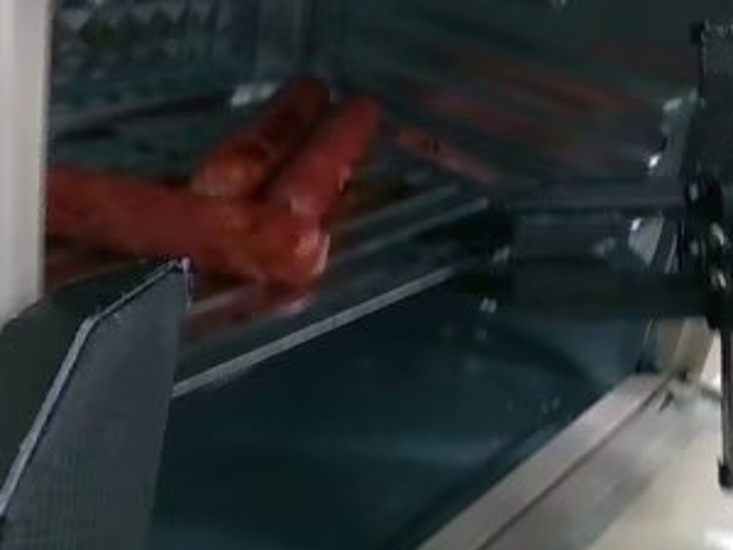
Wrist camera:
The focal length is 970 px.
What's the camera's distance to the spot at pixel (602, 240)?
around 270 mm

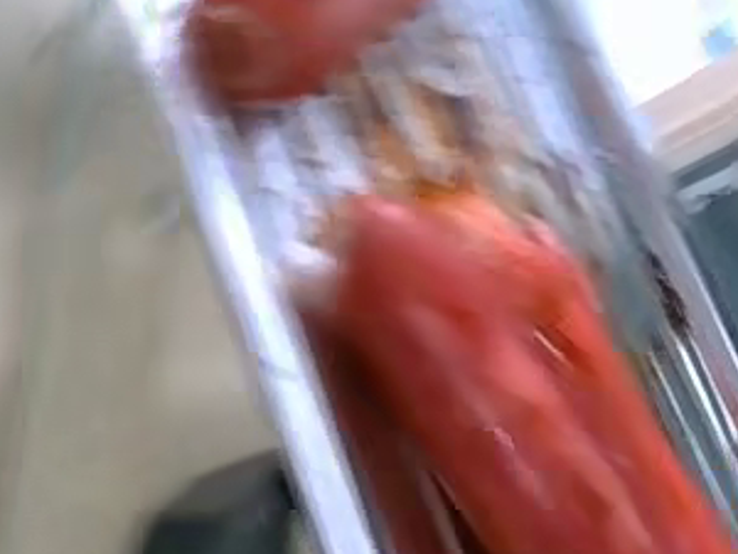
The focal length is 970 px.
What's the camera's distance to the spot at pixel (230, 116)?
around 127 mm

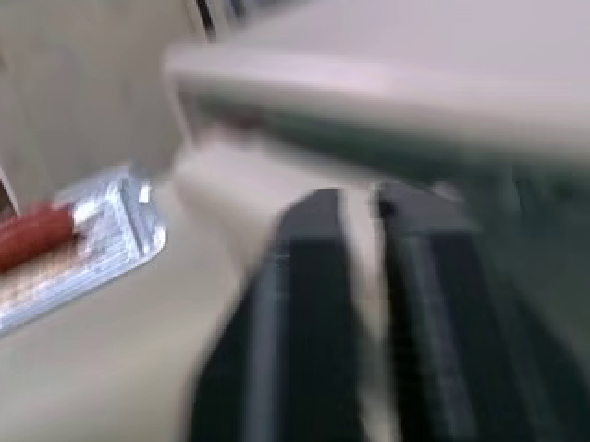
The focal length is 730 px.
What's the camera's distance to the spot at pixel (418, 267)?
around 72 mm

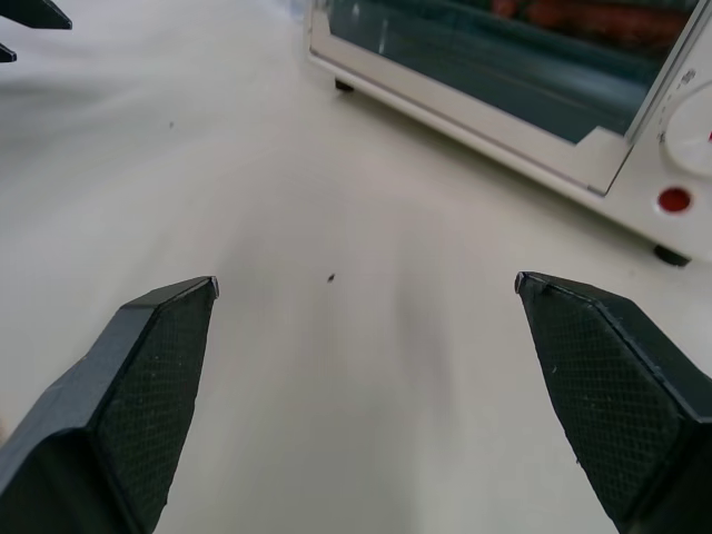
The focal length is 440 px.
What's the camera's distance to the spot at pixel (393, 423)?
around 159 mm

